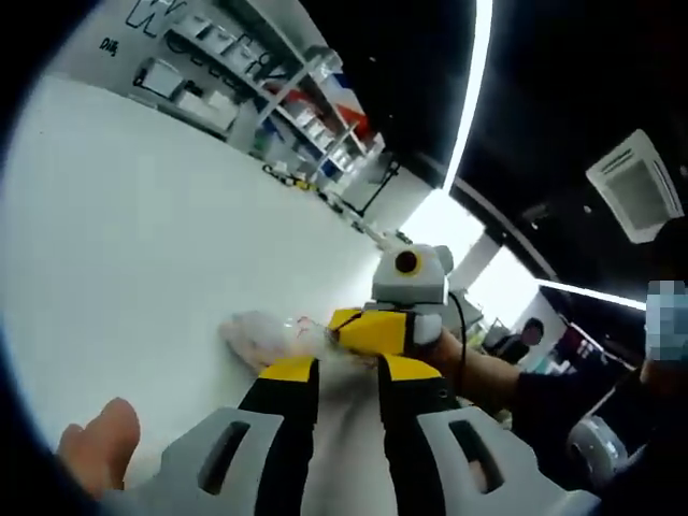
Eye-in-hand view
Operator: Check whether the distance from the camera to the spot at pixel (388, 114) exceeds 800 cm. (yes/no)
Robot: no
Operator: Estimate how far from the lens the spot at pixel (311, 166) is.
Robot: Looks like 331 cm.
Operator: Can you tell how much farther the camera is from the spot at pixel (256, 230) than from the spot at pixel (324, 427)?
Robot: Depth difference is 23 cm.
